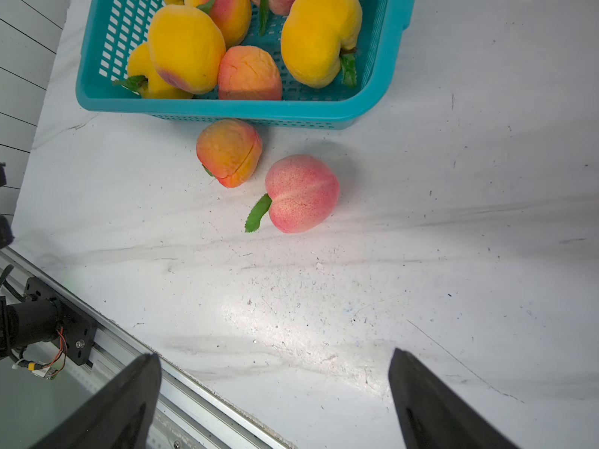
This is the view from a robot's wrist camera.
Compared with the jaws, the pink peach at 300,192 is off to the right.
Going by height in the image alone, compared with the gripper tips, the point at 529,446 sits lower.
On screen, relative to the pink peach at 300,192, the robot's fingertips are lower.
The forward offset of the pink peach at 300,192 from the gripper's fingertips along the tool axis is 15.3 cm.
